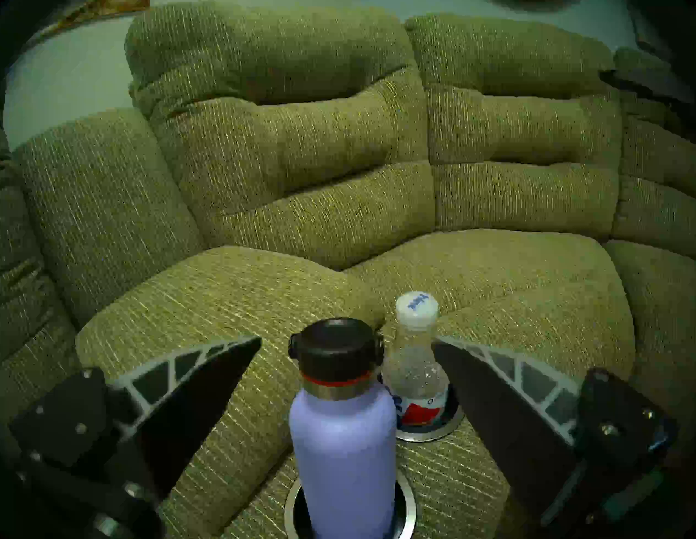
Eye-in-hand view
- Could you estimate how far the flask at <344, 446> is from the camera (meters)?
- 0.126 m from the camera.
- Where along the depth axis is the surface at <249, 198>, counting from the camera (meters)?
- Approximately 0.529 m.
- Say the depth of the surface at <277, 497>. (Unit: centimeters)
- 20.2 cm.
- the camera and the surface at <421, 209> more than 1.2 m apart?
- No.
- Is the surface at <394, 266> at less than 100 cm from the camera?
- Yes.
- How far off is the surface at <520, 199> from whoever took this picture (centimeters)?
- Maybe 72.9 cm.
